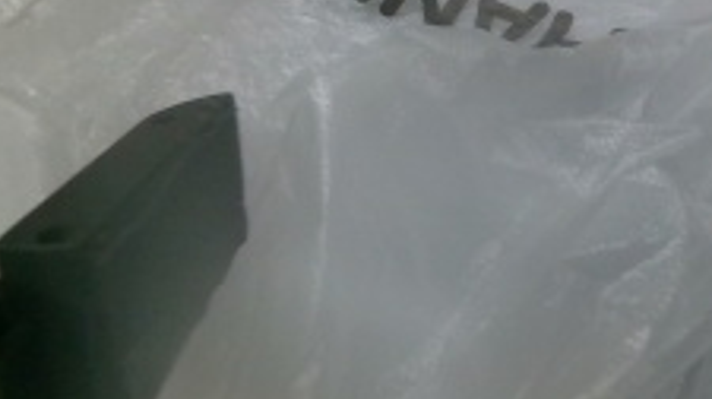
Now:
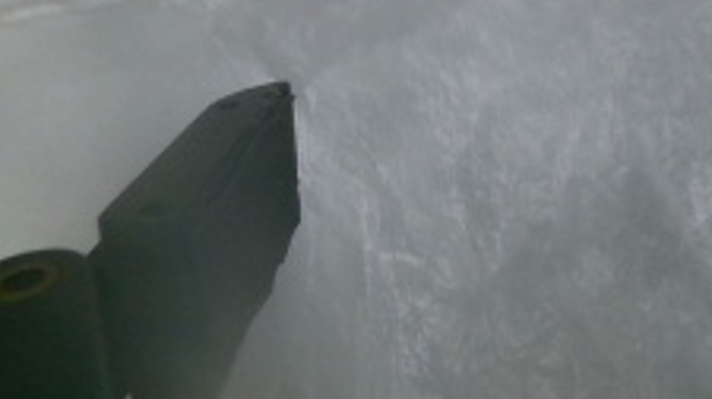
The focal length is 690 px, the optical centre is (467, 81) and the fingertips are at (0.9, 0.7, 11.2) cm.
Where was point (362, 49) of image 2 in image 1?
[63, 59]
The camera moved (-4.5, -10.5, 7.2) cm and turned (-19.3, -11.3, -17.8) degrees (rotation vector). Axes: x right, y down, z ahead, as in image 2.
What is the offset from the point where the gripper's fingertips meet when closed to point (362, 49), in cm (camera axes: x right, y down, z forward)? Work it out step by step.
In image 1: (63, 59)
Lens distortion: small
Corrected for the turn = (63, 59) rotated by (19.3, 11.3, 17.8) degrees = (260, -276)
Disparity in y = -276 − 49 = -325 px
Pixels from centre = -276 − 81 = -357 px
Depth = (focal length × move down − pixels from centre × move ahead) ÷ disparity = (690 × (-10.5) − (-357) × 7.2) ÷ (-325) = (-7245 − (-2570.4)) ÷ (-325) = -4674.6 ÷ (-325) = 14.4 cm
Right of the camera = (x − centre x) × depth ÷ focal length = (362 − 467) × 14.4 ÷ 690 = -2.2 cm
Down from the camera = (y − centre y) × depth ÷ focal length = (49 − 81) × 14.4 ÷ 690 = -0.7 cm
From the fingertips = (right, down, depth) − fingertips = (-2.2, -0.7, 14.4) − (0.9, 0.7, 11.2) = (-3.1, -1.4, 3.2) cm
If I closed now, would that point be between the fingertips? no
